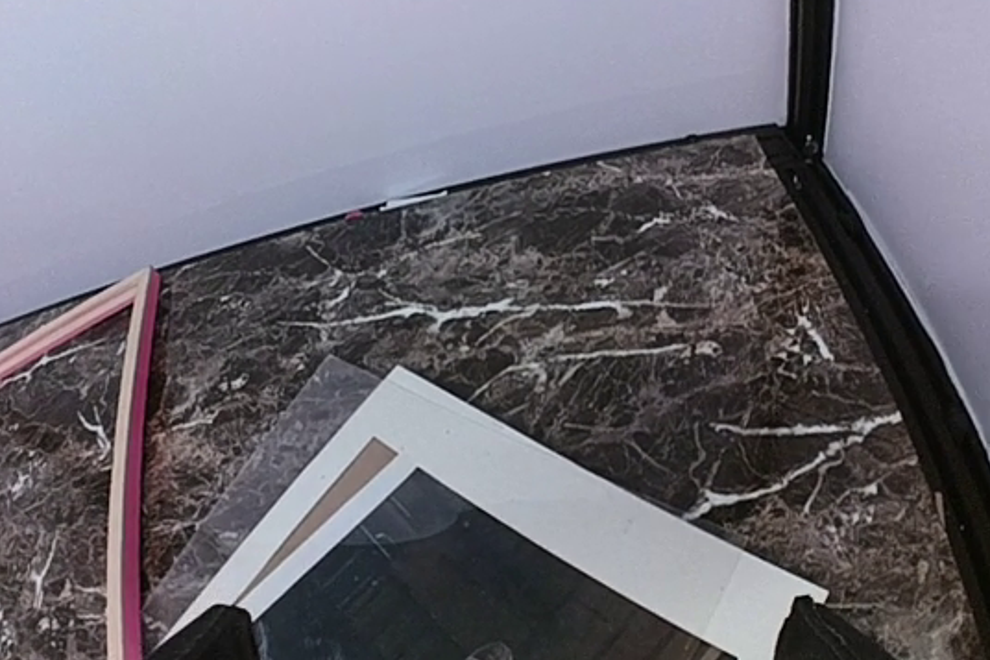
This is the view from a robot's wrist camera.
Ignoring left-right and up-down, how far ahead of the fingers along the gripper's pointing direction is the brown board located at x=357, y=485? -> 23.5 cm
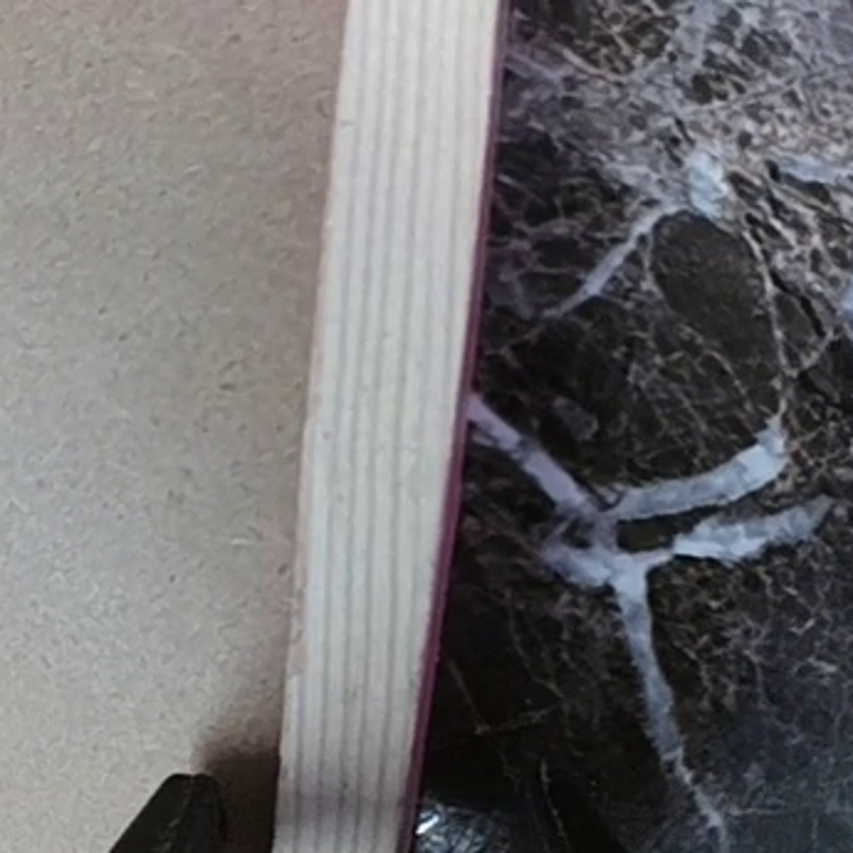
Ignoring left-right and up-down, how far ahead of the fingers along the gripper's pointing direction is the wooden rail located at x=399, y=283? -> 2.3 cm
